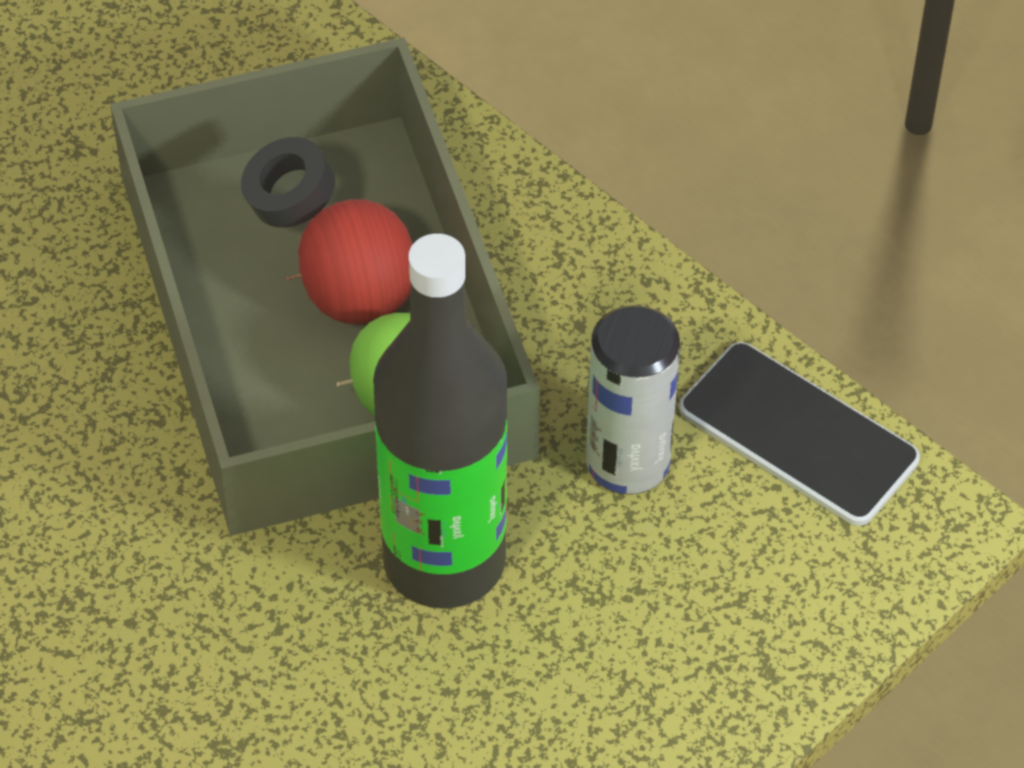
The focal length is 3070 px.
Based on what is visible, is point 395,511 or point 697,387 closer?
point 395,511

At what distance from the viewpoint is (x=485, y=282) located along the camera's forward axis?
192.8cm

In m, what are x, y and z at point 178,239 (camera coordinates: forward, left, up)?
(2.028, 0.221, 0.096)

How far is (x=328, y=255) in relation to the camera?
1931mm

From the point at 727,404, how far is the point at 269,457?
30.3 centimetres

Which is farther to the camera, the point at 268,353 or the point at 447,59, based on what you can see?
the point at 447,59

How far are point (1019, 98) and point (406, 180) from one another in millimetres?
1197

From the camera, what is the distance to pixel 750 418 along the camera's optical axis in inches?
76.39

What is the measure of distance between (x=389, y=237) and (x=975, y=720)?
964 millimetres

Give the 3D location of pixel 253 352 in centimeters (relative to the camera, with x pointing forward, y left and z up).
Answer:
(197.5, 16.7, 2.0)

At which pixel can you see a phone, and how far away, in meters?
[799, 433], 1.934 meters

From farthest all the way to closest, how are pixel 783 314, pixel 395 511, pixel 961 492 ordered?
pixel 783 314, pixel 961 492, pixel 395 511

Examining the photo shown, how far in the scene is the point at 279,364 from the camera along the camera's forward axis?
1.97 m

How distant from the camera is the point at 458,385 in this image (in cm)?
170.2

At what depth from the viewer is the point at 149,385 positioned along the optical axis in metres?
1.96

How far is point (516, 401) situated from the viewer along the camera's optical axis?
1.87 metres

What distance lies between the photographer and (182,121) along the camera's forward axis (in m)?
2.03

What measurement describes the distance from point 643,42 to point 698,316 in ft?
3.87
